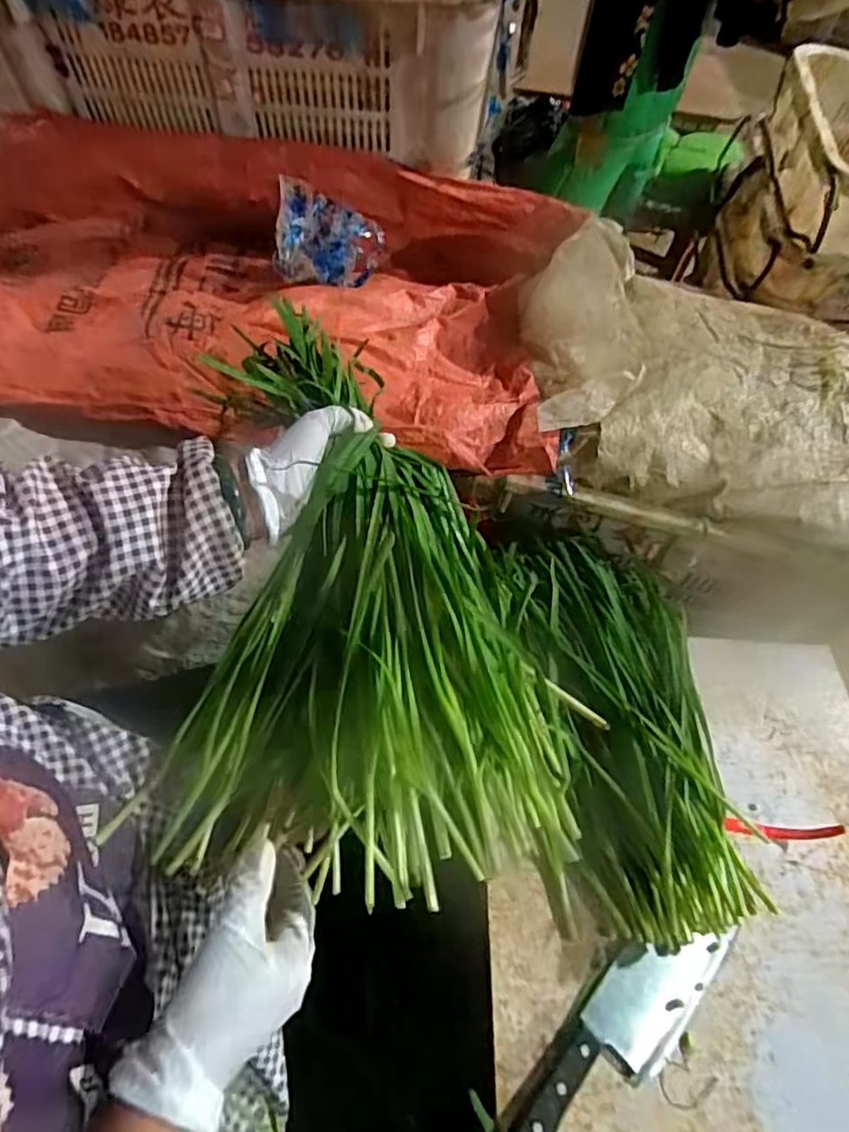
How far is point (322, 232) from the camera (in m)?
0.768
